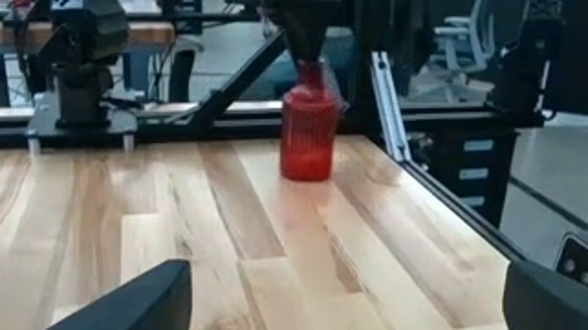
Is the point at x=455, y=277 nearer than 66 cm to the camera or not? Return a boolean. true
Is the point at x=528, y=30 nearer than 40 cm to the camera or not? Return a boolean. false
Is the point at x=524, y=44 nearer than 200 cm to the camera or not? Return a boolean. true
